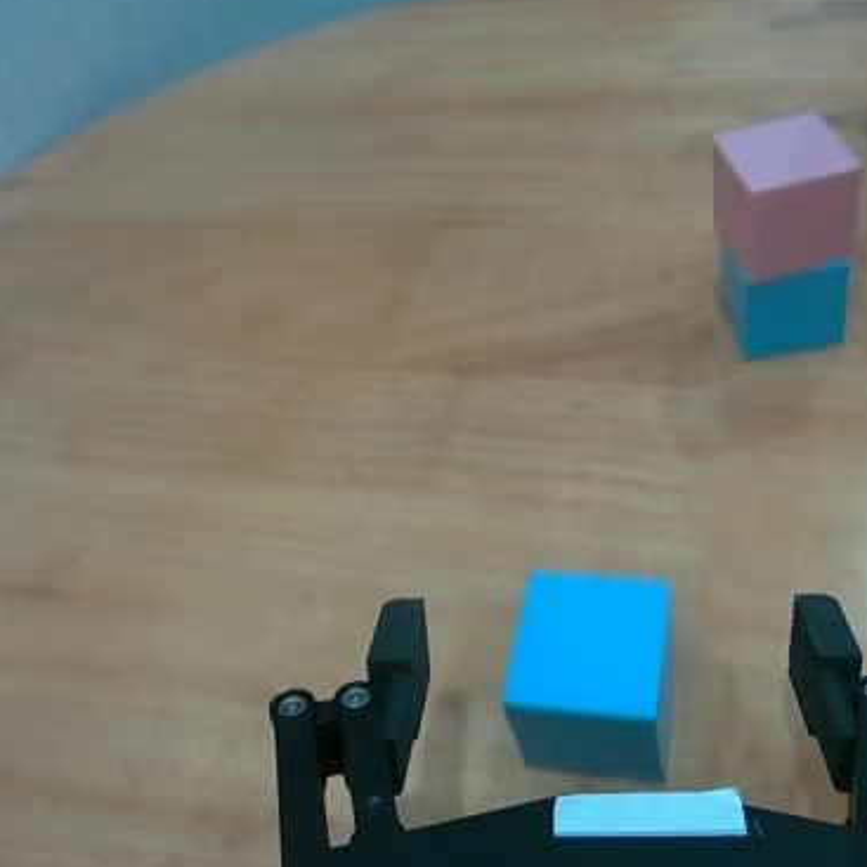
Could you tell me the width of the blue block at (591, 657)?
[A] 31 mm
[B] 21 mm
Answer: A
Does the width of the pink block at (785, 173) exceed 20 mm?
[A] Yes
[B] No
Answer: A
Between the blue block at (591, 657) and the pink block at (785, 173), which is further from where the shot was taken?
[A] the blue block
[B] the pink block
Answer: B
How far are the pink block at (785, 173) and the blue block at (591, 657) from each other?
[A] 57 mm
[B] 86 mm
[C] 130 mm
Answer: C
